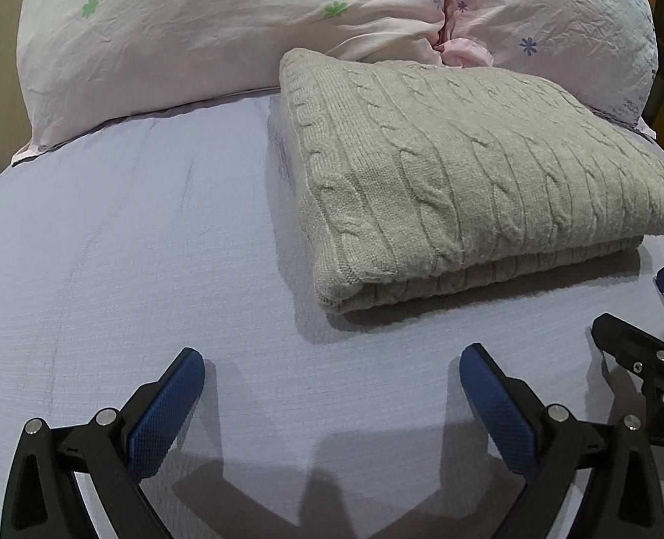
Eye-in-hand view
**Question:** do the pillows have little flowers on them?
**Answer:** yes, they do

**Question:** What is the depth separation between the surface at [473, 410] and the surface at [252, 289], the farther of the two?
**Answer:** 27 mm

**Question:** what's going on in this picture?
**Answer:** a folded cream cable-knit item sits on a pale lavender sheet in front of floral pillows, with black gripper fingers with blue pads in the foreground.

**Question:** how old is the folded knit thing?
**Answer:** i can't tell its age from a photo.

